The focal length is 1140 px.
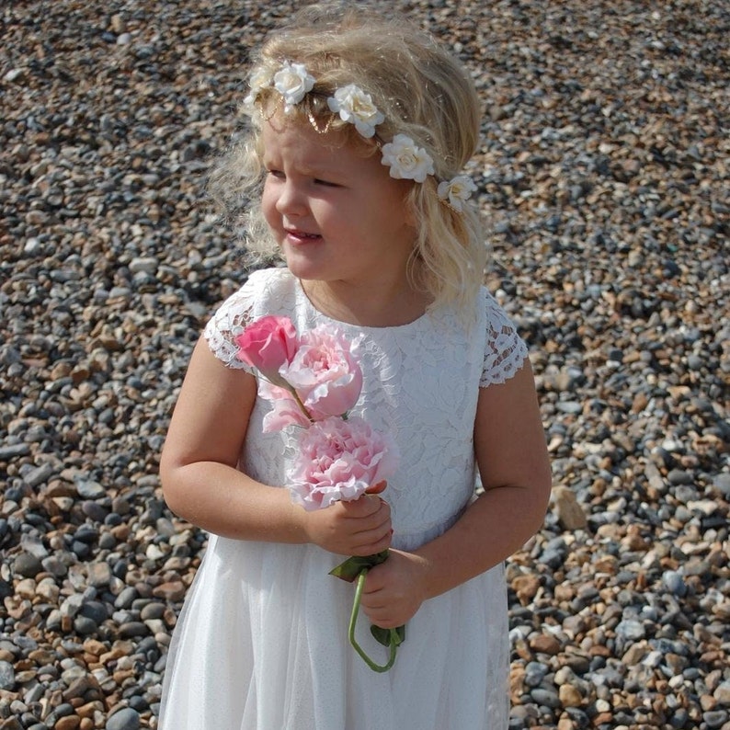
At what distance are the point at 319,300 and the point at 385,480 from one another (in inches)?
17.5

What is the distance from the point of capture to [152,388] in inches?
156

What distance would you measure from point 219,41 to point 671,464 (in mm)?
3575

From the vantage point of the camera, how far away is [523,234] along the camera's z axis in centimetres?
494

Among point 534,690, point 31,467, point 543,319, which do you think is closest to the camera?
point 534,690

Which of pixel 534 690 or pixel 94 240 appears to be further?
pixel 94 240

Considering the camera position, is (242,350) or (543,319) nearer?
(242,350)

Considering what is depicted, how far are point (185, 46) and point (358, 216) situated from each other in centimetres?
457

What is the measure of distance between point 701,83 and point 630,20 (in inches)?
30.7

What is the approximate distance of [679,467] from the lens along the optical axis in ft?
12.4

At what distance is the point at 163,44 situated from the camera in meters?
6.01

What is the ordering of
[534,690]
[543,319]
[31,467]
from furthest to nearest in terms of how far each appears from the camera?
[543,319] → [31,467] → [534,690]

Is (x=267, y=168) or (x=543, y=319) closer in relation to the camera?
(x=267, y=168)

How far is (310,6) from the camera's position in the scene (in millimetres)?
2232

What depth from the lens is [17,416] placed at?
3.82 meters

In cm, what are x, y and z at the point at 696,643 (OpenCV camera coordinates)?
(93, 78, 319)

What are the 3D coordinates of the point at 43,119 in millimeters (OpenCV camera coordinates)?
(-1516, -1156, 5359)

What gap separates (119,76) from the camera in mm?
5719

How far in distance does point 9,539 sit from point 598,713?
68.7 inches

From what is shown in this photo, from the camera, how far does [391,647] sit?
1760 mm

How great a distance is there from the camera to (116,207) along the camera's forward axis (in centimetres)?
486

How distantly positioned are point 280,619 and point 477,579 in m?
0.38

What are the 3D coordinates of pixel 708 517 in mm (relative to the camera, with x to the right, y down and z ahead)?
(1091, 484, 3609)
